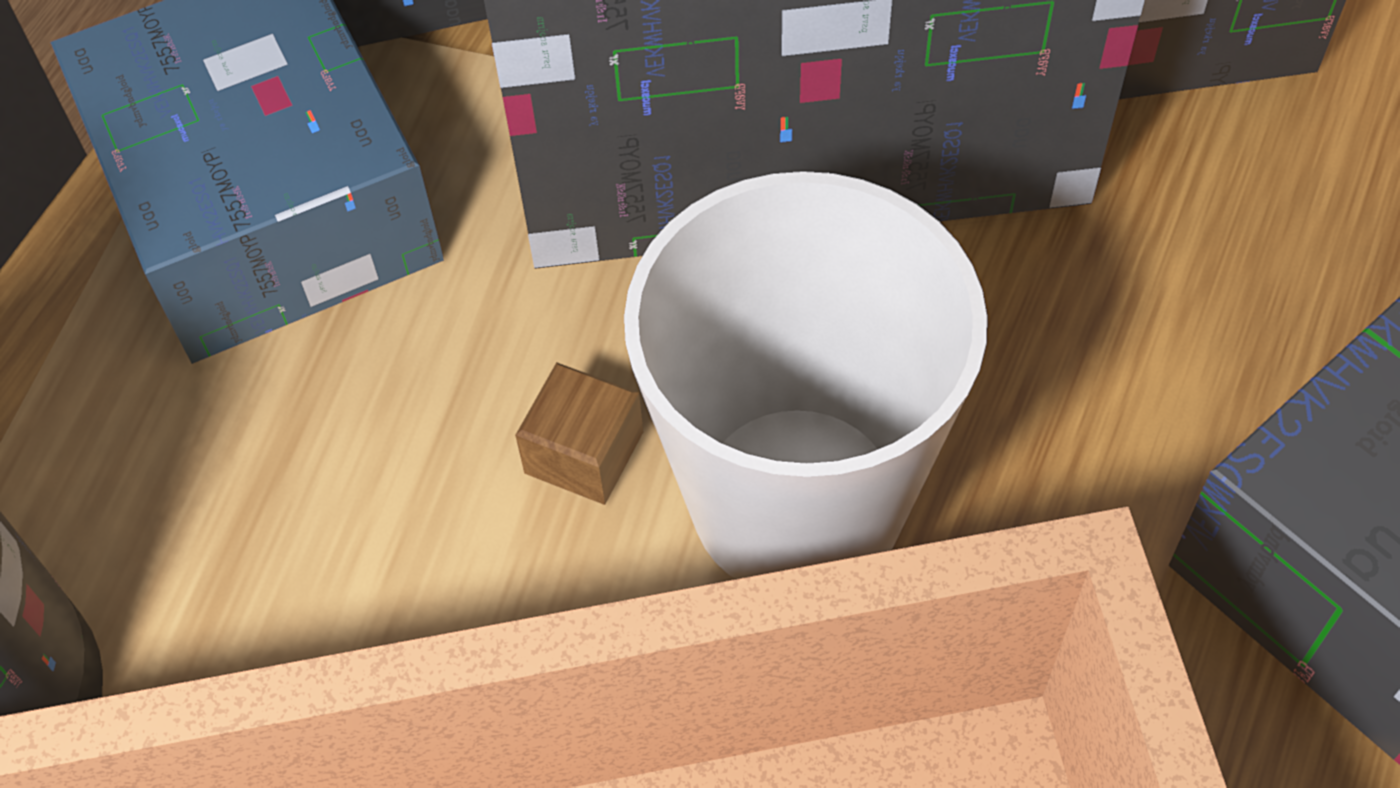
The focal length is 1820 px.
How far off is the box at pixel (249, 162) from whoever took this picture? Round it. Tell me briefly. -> Around 19 inches.
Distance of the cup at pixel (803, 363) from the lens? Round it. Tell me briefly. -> The depth is 18 inches.
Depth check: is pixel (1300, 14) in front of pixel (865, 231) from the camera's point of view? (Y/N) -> N
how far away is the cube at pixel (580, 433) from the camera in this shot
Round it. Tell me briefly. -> I'd say 18 inches.
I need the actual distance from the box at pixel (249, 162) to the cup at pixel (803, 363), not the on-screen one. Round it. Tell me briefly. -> It's about 6 inches.
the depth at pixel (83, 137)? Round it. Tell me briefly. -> Pixel (83, 137) sits about 66 inches away.
